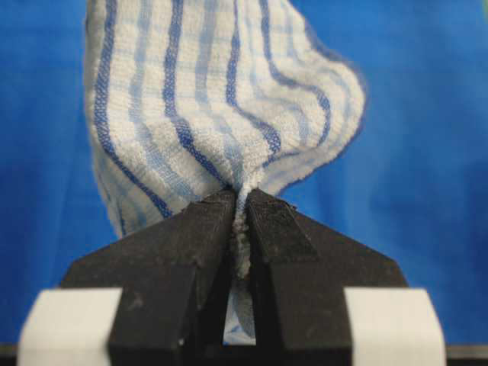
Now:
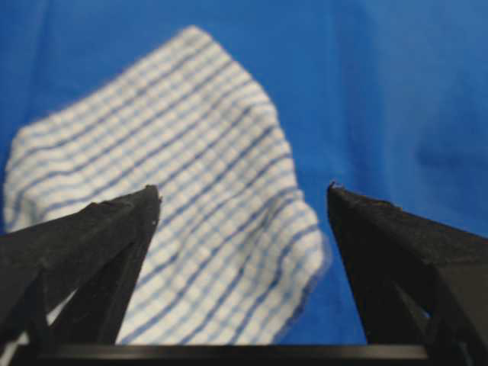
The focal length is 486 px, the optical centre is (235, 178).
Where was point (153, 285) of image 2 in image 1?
hidden
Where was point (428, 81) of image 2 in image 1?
[380, 160]
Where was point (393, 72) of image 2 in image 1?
[353, 153]
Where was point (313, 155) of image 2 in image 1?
hidden
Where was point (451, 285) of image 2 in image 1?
on the gripper
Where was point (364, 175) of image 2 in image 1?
hidden
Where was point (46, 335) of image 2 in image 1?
on the gripper
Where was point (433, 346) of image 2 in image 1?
on the gripper
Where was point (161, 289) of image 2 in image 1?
hidden
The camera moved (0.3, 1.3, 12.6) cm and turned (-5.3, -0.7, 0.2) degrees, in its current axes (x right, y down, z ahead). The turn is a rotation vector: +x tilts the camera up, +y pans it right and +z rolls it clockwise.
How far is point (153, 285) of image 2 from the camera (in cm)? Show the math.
In image 1: hidden, so can't triangulate
Depth by eye ~ 36.8 cm
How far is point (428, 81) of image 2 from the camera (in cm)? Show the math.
In image 1: (380, 160)
Lens distortion: small
With the camera's turn undone = (380, 160) rotated by (5.3, 0.7, -0.2) degrees = (388, 114)
Disparity in x = 388 - 428 = -40 px
Pixels from centre = 388 - 235 = 153 px
Depth = (focal length * move right - pixels from centre * move ahead) / disparity = (486 * 0.3 - 153 * 12.6) / (-40) = (145.8 - 1927.8) / (-40) = -1782 / (-40) = 44.5 cm
